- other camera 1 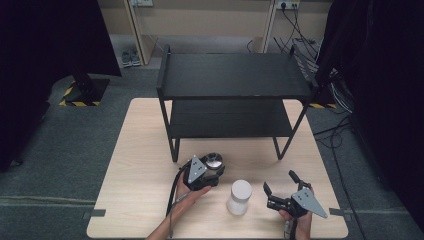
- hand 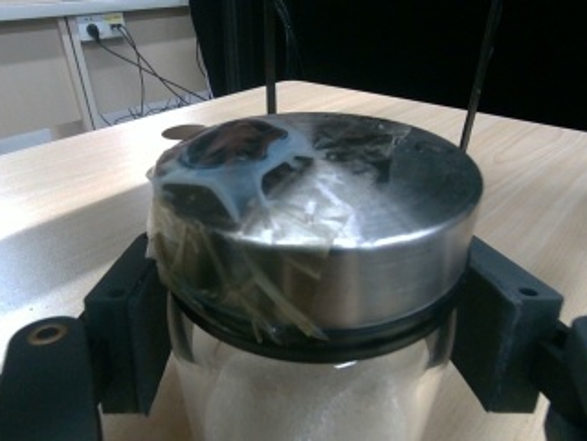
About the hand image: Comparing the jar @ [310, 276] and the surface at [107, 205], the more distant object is the surface at [107, 205].
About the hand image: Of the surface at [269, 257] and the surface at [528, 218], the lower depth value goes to the surface at [269, 257].
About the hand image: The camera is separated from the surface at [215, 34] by 148.0cm.
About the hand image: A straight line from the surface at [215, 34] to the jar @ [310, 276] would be 161.6cm long.
